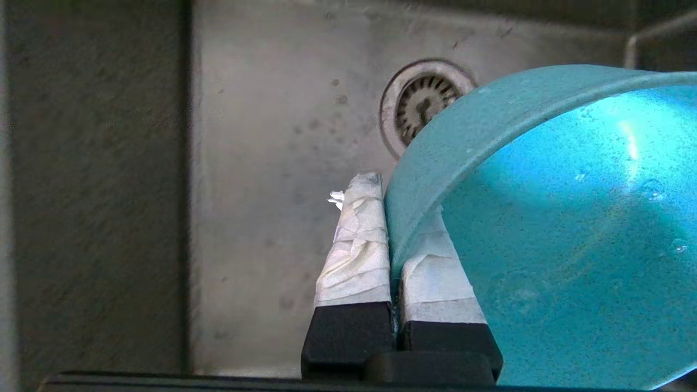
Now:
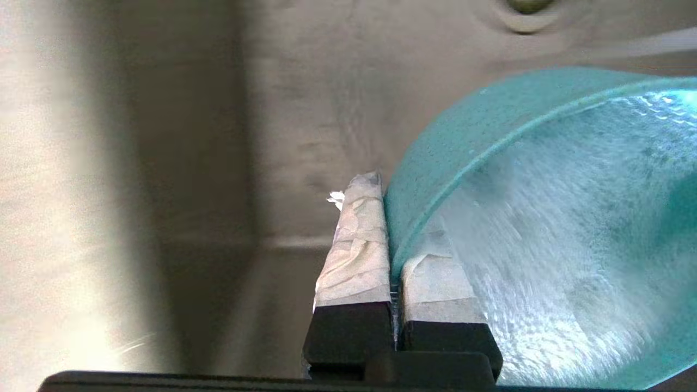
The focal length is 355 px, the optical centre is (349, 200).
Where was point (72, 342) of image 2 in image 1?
out of view
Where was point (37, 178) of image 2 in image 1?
out of view
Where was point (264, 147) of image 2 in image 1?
[199, 277]
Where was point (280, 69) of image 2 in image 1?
[219, 203]
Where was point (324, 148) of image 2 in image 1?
[261, 276]
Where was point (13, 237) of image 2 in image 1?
out of view
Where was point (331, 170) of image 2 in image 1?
[268, 297]
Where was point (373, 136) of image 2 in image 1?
[308, 263]
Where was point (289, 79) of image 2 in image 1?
[228, 212]
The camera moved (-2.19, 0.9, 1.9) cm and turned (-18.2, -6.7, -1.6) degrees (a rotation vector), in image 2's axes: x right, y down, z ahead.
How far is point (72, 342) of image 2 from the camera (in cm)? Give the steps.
Same point in image 1: out of view, so can't triangulate
Estimated depth ≈ 13.9 cm
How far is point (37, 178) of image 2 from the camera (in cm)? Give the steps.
Same point in image 1: out of view, so can't triangulate
Estimated depth ≈ 11.4 cm
